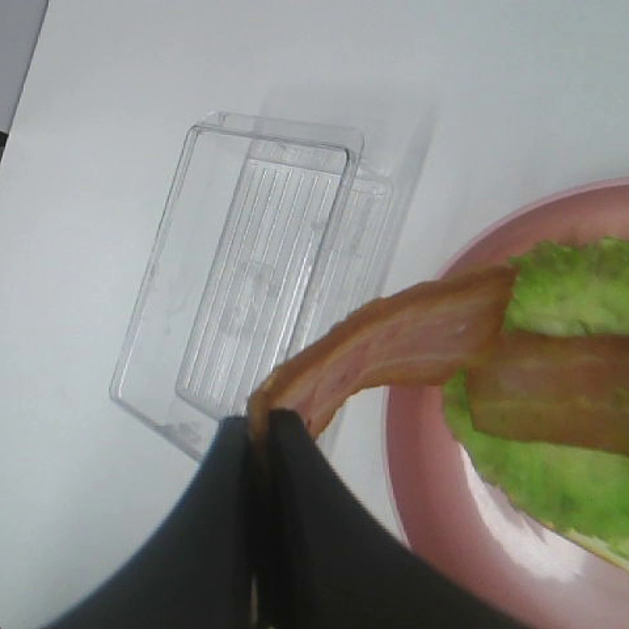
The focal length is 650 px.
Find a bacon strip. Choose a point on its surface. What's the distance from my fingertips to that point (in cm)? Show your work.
Where the fingertips would meet: at (249, 461), depth ≈ 12.0 cm
Bacon strip: at (590, 392), depth ≈ 25.7 cm
Ahead = object depth - fingertip depth = 25.7 - 12.0 = 13.7 cm
Right of the fingertips ≈ 13.3 cm
Down from the fingertips ≈ 0.8 cm
Distance = sqrt(ahead^2 + right^2 + down^2) = sqrt(13.7^2 + 13.3^2 + 0.8^2) = 19.1 cm
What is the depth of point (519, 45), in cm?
33.6
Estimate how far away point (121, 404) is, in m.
0.48
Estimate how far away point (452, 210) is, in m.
0.34
